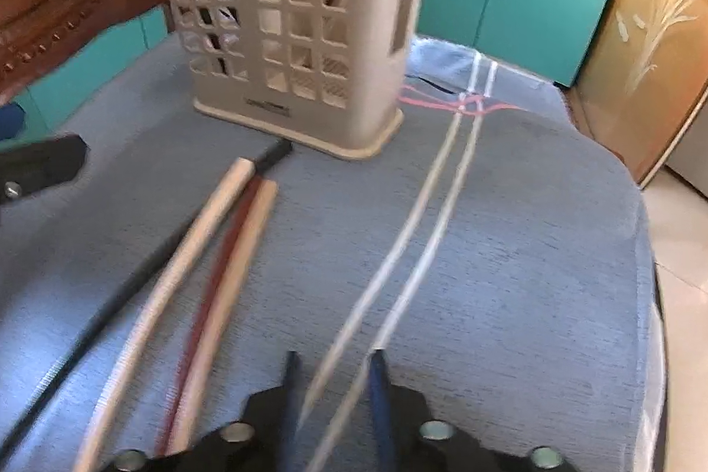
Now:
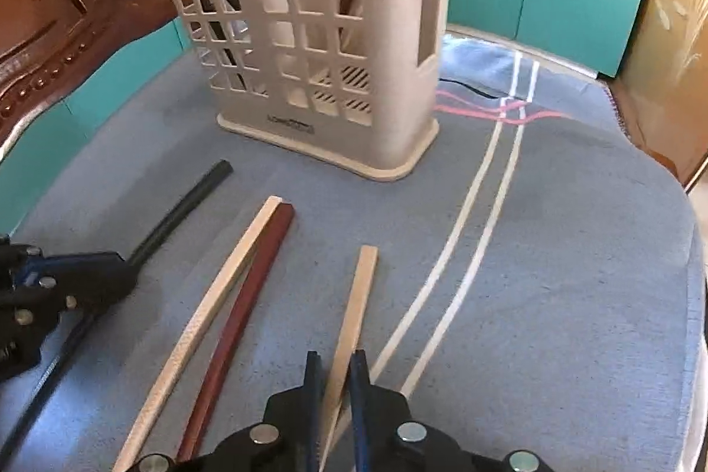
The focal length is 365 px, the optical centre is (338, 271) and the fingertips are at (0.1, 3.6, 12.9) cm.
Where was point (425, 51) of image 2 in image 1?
[397, 43]
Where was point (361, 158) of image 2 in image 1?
[332, 138]
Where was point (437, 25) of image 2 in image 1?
[409, 21]
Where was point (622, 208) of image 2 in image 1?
[573, 189]
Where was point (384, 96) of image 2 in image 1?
[360, 81]
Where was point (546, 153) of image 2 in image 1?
[501, 139]
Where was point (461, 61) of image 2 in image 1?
[425, 59]
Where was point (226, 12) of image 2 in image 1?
out of view
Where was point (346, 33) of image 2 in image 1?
[330, 23]
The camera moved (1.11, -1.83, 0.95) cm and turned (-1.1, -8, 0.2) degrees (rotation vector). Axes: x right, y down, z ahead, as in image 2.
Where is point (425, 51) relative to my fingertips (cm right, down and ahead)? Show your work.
Match in image 1: (397, 43)
Lens distortion: too large to triangulate
Estimated depth ≈ 14.6 cm
Right of the camera ≈ 4.1 cm
Down from the camera ≈ -10.4 cm
Offset = (right, down, depth) − fingertips = (4.1, -10.4, 14.6) − (0.1, 3.6, 12.9) = (4.0, -14.0, 1.7) cm
If I closed now, would that point be between the fingertips? no
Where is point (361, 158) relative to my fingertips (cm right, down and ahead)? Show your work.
Match in image 1: (332, 138)
Lens distortion: too large to triangulate
Estimated depth ≈ 17.4 cm
Right of the camera ≈ 1.1 cm
Down from the camera ≈ -5.6 cm
Offset = (right, down, depth) − fingertips = (1.1, -5.6, 17.4) − (0.1, 3.6, 12.9) = (1.0, -9.2, 4.5) cm
If I closed now, would that point be between the fingertips? no
